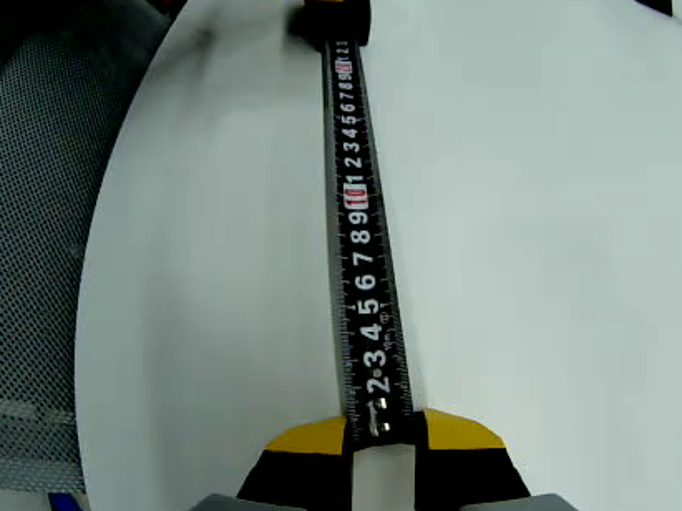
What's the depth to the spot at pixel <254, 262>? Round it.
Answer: The image puts the spot at pixel <254, 262> at a depth of 6 inches.
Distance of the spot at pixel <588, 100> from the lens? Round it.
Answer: The estimated depth of the spot at pixel <588, 100> from the camera is 6 inches.
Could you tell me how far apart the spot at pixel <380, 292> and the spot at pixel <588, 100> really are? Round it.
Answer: The distance from the spot at pixel <380, 292> to the spot at pixel <588, 100> is 7 inches.
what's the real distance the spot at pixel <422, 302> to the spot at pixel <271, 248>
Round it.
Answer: Taking depth into account, the spot at pixel <422, 302> and the spot at pixel <271, 248> are 3 inches apart.
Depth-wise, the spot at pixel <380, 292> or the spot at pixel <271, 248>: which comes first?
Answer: Between the spot at pixel <271, 248> and the spot at pixel <380, 292>, the nearer to the camera turns out to be the spot at pixel <380, 292>.
